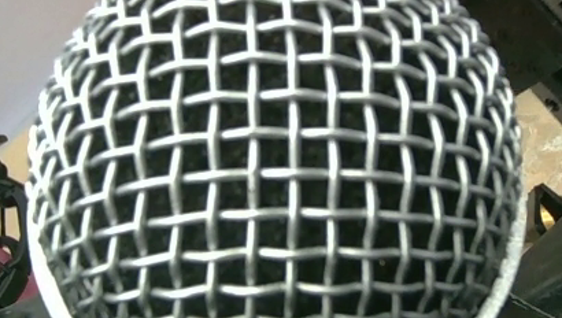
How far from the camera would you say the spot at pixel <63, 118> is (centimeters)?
6.5 centimeters

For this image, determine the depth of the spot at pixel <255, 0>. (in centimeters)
6.0 centimeters

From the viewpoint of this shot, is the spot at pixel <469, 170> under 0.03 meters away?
no

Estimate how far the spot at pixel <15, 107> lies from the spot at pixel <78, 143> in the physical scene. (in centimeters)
74.5 centimeters

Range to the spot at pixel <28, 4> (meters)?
0.666 meters

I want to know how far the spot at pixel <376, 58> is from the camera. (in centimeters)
5.9 centimeters

